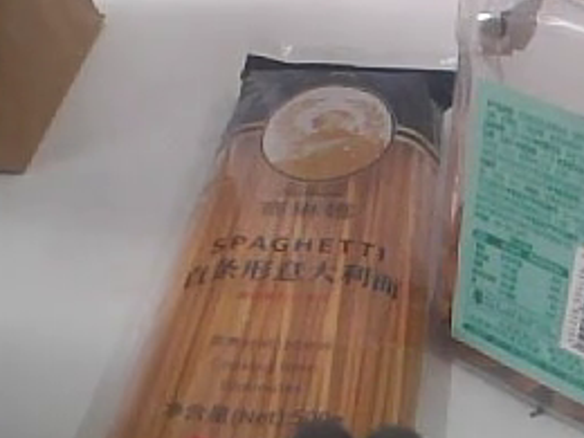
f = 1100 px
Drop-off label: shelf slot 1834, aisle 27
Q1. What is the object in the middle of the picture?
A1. It is a clear-fronted packet of spaghetti.

Q2. Of the spot at pixel 75,50 and the round gold emblem seen at 326,133, is the latter farther from the camera? Format: JSON
A2. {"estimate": false}

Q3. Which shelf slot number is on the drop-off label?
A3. The label gives shelf slot 1834.

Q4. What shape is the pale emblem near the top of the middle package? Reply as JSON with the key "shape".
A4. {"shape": "round"}

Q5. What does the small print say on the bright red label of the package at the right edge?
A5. The label is green, not red.

